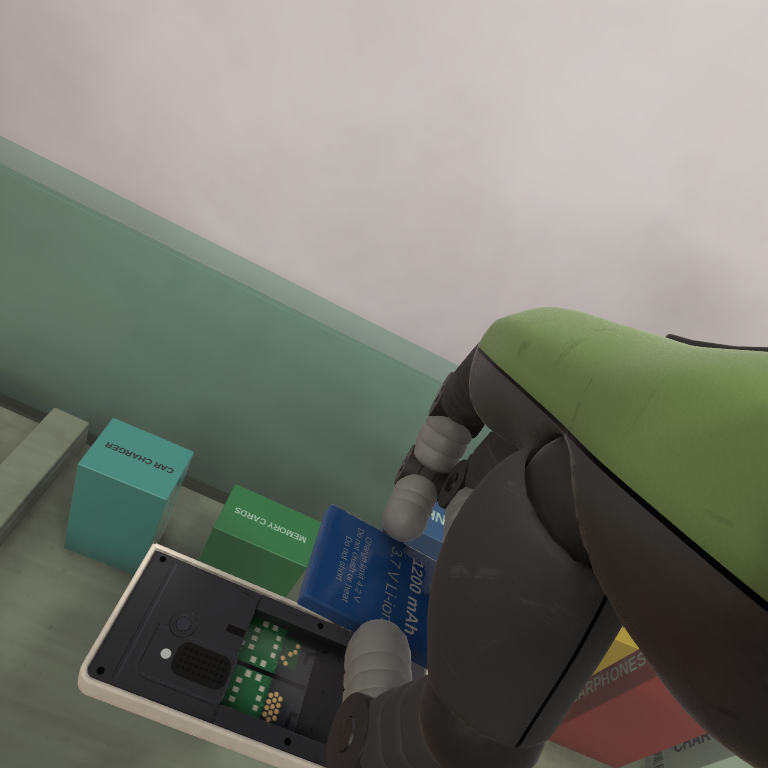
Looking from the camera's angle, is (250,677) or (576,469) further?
(250,677)

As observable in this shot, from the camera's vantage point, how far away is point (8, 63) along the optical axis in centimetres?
38.4

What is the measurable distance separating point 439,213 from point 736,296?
0.20 meters

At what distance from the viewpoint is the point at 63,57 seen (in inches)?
14.79

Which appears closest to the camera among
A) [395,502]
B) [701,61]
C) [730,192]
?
[395,502]

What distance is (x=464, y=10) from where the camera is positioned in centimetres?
32.2

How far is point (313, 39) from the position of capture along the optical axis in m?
0.34

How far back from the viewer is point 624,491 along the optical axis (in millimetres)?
70

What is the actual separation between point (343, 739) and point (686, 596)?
93 millimetres

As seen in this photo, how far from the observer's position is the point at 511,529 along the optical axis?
0.09 m

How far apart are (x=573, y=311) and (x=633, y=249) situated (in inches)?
11.68

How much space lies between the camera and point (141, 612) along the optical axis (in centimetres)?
20.7

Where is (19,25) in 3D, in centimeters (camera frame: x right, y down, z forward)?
(-22.6, -22.3, 36.9)

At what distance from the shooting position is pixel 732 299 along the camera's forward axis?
0.39m

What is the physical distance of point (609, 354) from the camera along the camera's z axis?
9.2 cm

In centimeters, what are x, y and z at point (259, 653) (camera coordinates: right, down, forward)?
(-4.6, 10.1, 22.2)

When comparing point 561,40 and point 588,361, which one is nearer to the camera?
point 588,361

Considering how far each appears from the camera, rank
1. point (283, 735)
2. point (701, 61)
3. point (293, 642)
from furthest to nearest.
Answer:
point (701, 61)
point (293, 642)
point (283, 735)

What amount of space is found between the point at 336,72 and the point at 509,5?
10.3 cm

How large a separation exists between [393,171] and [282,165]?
0.07 metres

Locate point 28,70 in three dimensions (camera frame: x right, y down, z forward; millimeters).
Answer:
(-230, -203, 385)

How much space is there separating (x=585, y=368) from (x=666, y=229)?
331 millimetres

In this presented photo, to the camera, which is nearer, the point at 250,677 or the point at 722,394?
the point at 722,394
